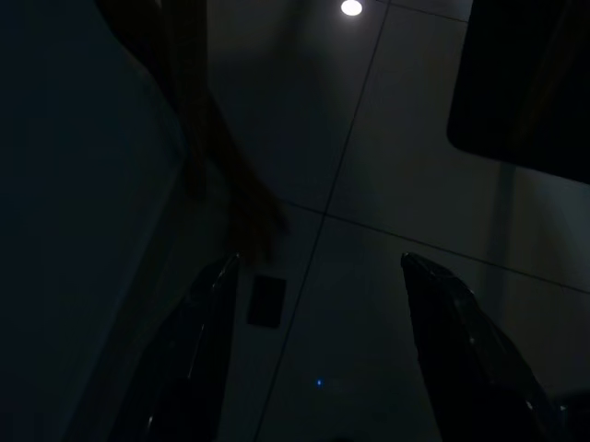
Question: Is the spot at (x=545, y=175) in front of the spot at (x=72, y=377), as seen from the camera? Return a boolean.
Answer: False

Question: What's the camera depth reading for the spot at (x=301, y=148)? I need it in mm. Reply in plain English.
Answer: I'd estimate 839 millimeters.

Question: How far apart are the spot at (x=545, y=175) and the spot at (x=244, y=159) in real space, point to point? I need it in mm. Reply in plain English.
Answer: Estimated: 661 millimeters.

Question: Range to the spot at (x=548, y=175)? I need it in mm. Reply in plain English.
Answer: It's 810 millimeters away.

Question: Work out how far the spot at (x=359, y=179) is from the camera's viewpoint. I need it in mm. Reply in plain English.
Answer: The camera is 813 millimeters from the spot at (x=359, y=179).

Question: In this image, which is closer: the spot at (x=178, y=83) or the spot at (x=244, y=159)? Reply in plain English.
Answer: The spot at (x=178, y=83) is nearer.

